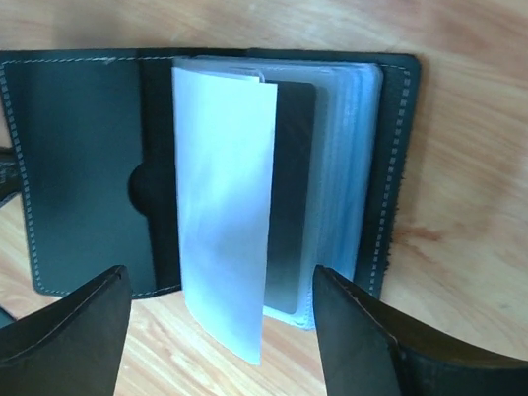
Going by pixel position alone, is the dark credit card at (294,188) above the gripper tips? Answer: yes
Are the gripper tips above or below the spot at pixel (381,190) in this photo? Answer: below
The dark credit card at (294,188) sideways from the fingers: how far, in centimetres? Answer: right by 3.0cm
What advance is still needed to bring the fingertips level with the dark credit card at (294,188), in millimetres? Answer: 14mm
